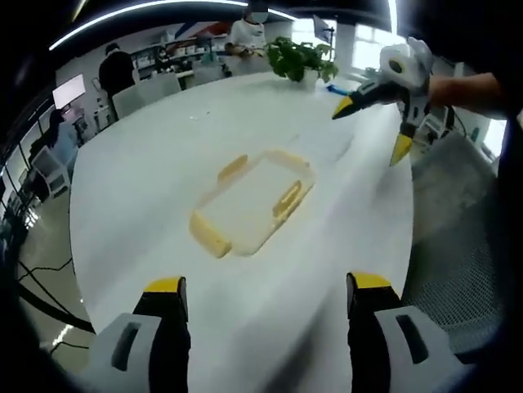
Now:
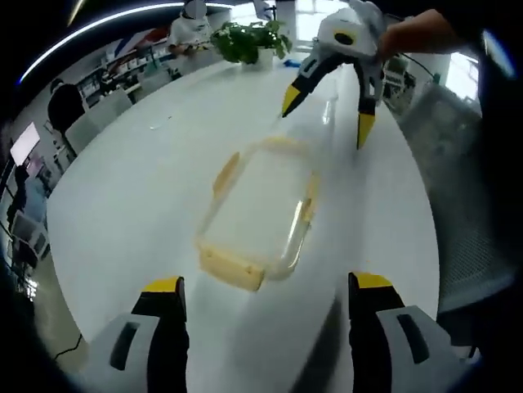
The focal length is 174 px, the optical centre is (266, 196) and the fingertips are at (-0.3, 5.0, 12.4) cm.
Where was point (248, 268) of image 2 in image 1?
[218, 238]
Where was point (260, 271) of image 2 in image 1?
[226, 243]
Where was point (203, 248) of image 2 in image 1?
[195, 215]
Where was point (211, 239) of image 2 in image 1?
[203, 212]
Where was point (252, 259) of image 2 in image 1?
[227, 234]
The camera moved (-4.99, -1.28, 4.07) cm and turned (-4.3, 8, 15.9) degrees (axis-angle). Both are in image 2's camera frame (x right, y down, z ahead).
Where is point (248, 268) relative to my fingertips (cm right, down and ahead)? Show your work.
In image 1: (218, 238)
Lens distortion: small
With the camera's turn undone = (218, 238) rotated by (4.3, -8, -15.9) degrees = (204, 241)
Shift in x = 204 - 248 = -44 px
Pixels from centre = 204 - 266 = -62 px
Depth = (focal length * move right - pixels from centre * move ahead) / shift = (174 * (-4.99) - (-62) * 4.07) / (-44) = (-868.26 - (-252.34)) / (-44) = -615.92 / (-44) = 14.0 cm
Right of the camera: about -1.6 cm
Down from the camera: about 6.1 cm
From the fingertips = (right, down, depth) - fingertips = (-1.6, 6.1, 14.0) - (-0.3, 5.0, 12.4) = (-1.3, 1.1, 1.6) cm
Would closing now pinch that exact spot? no
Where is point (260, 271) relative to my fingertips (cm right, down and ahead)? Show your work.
In image 1: (226, 243)
Lens distortion: small
With the camera's turn undone = (226, 243) rotated by (4.3, -8, -15.9) degrees = (214, 243)
Shift in x = 214 - 260 = -46 px
Pixels from centre = 214 - 266 = -52 px
Depth = (focal length * move right - pixels from centre * move ahead) / shift = (174 * (-4.99) - (-52) * 4.07) / (-46) = (-868.26 - (-211.64)) / (-46) = -656.62 / (-46) = 14.3 cm
Right of the camera: about -0.6 cm
Down from the camera: about 6.6 cm
From the fingertips = (right, down, depth) - fingertips = (-0.6, 6.6, 14.3) - (-0.3, 5.0, 12.4) = (-0.3, 1.6, 1.9) cm
Would closing now pinch that exact spot? no
